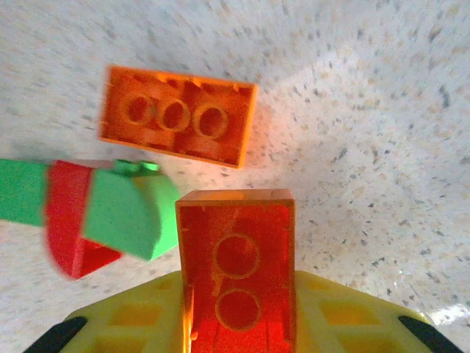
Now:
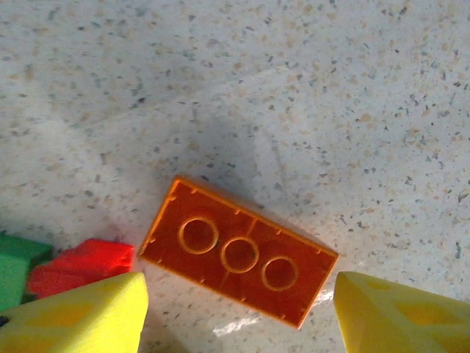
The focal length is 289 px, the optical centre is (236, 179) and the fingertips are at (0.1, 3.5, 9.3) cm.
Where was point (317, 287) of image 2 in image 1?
[245, 124]
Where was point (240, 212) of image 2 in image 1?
[167, 79]
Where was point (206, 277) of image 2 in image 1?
[151, 141]
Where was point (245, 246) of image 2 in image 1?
[178, 107]
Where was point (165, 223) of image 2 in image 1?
[112, 107]
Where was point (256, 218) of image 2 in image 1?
[183, 79]
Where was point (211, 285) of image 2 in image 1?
[154, 147]
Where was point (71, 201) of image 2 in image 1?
[76, 126]
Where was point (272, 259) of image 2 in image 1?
[202, 111]
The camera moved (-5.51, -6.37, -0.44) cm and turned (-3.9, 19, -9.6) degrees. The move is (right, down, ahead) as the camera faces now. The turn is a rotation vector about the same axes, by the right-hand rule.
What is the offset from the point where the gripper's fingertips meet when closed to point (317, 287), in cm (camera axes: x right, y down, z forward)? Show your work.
In image 1: (245, 124)
Lens distortion: small
With the camera's turn undone = (245, 124) rotated by (3.9, -19, 9.6) degrees = (158, 95)
Shift in y = 95 − 287 = -192 px
Pixels from centre = 95 − 179 = -84 px
Depth = (focal length × move down − pixels from centre × move ahead) / shift = (289 × (-6.37) − (-84) × (-0.44)) / (-192) = (-1840.93 − 36.96) / (-192) = -1877.89 / (-192) = 9.8 cm
Right of the camera = (x − centre x) × depth / focal length = (317 − 236) × 9.8 / 289 = 2.7 cm
Down from the camera = (y − centre y) × depth / focal length = (287 − 179) × 9.8 / 289 = 3.7 cm
From the fingertips = (right, down, depth) − fingertips = (2.7, 3.7, 9.8) − (0.1, 3.5, 9.3) = (2.6, 0.2, 0.5) cm
If I closed now, would that point be between the fingertips? maybe
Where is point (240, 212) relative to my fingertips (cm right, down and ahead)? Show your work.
In image 1: (167, 79)
Lens distortion: small
With the camera's turn undone = (167, 79) rotated by (3.9, -19, 9.6) degrees = (73, 19)
Shift in y = 19 − 212 = -193 px
Pixels from centre = 19 − 179 = -160 px
Depth = (focal length × move down − pixels from centre × move ahead) / shift = (289 × (-6.37) − (-160) × (-0.44)) / (-193) = (-1840.93 − 70.4) / (-193) = -1911.33 / (-193) = 9.9 cm
Right of the camera = (x − centre x) × depth / focal length = (240 − 236) × 9.9 / 289 = 0.1 cm
Down from the camera = (y − centre y) × depth / focal length = (212 − 179) × 9.9 / 289 = 1.1 cm
From the fingertips = (right, down, depth) − fingertips = (0.1, 1.1, 9.9) − (0.1, 3.5, 9.3) = (0.0, -2.4, 0.6) cm
If I closed now, would that point be between the fingertips? no
